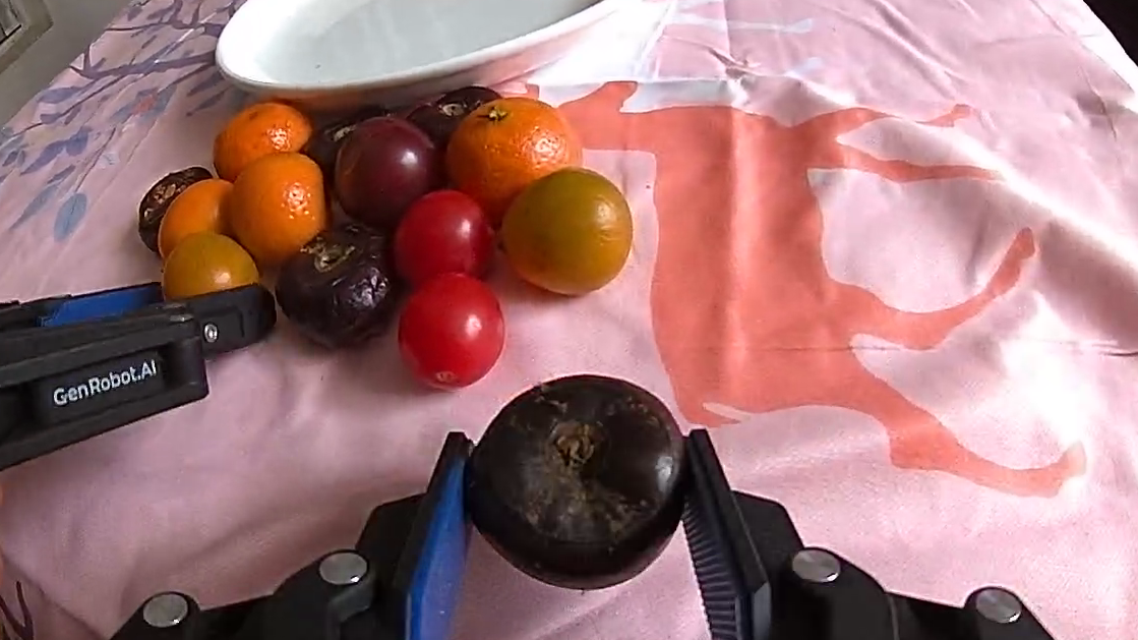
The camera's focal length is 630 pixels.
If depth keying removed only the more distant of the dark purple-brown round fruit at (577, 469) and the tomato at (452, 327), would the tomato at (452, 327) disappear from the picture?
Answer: yes
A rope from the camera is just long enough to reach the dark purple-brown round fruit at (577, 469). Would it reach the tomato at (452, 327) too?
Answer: no
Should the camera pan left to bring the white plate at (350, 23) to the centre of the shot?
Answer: yes
